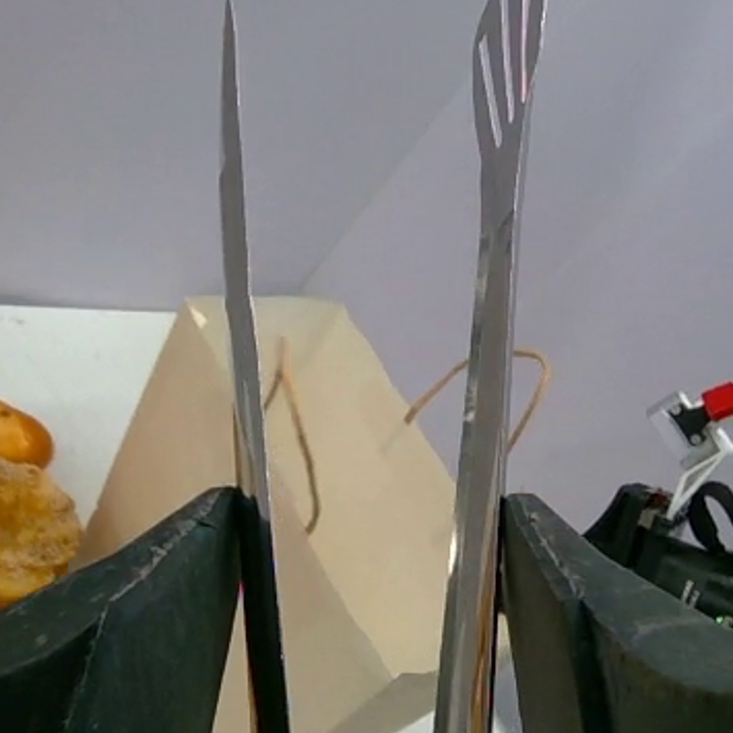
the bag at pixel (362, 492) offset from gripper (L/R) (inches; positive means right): -0.7
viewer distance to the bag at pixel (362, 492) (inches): 19.0
